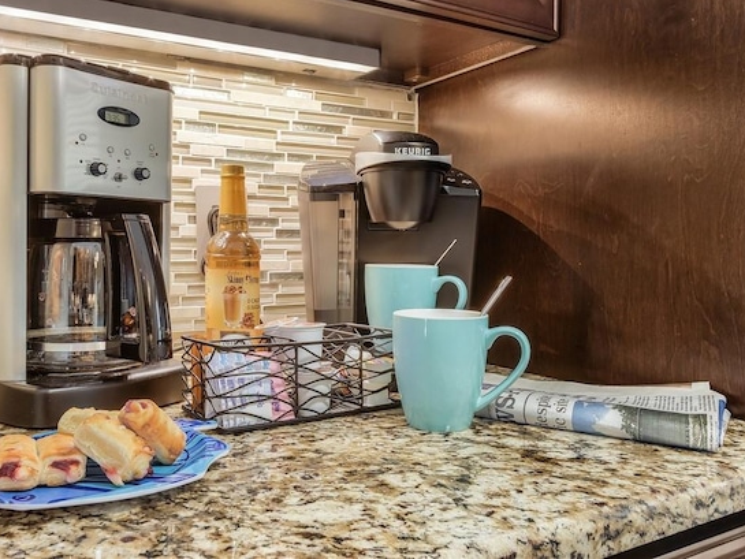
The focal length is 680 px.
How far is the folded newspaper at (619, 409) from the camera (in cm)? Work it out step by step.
Opposite edges: (503, 392), (728, 425)
Real span ~ 23.8 cm
Span in pixels = sqrt((728 - 503)**2 + (425 - 392)**2) = 227 px
Distance from the camera = focal length * real span / span in pixels = 680 * 23.8 / 227 = 71.3 cm
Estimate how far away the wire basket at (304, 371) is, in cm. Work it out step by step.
Opposite edges: (184, 384), (393, 366)
Real span ~ 23.7 cm
Span in pixels = sqrt((393 - 184)**2 + (384 - 366)**2) = 210 px
Distance from the camera = focal length * real span / span in pixels = 680 * 23.7 / 210 = 76.7 cm
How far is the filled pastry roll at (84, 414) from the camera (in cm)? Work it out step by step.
Opposite edges: (57, 432), (118, 410)
Real span ~ 5.5 cm
Span in pixels = sqrt((118 - 57)**2 + (432 - 410)**2) = 65 px
Distance from the camera = focal length * real span / span in pixels = 680 * 5.5 / 65 = 57.5 cm
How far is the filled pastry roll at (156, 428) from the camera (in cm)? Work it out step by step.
Opposite edges: (128, 400), (180, 456)
Real span ~ 6.3 cm
Span in pixels = sqrt((180 - 128)**2 + (456 - 400)**2) = 76 px
Distance from the camera = focal length * real span / span in pixels = 680 * 6.3 / 76 = 56.4 cm
